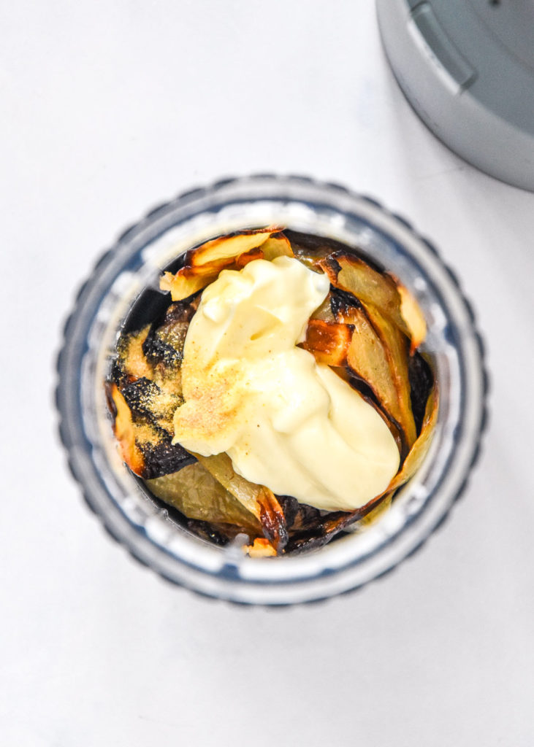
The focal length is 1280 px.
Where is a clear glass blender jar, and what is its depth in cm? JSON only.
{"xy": [144, 276], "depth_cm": 30.9}
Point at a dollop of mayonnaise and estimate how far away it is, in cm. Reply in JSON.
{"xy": [278, 392], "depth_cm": 29.2}
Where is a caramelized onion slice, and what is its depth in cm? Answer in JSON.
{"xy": [396, 368], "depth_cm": 30.4}
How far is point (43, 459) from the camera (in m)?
0.37
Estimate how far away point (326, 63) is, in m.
0.36
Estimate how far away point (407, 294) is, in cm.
30.5
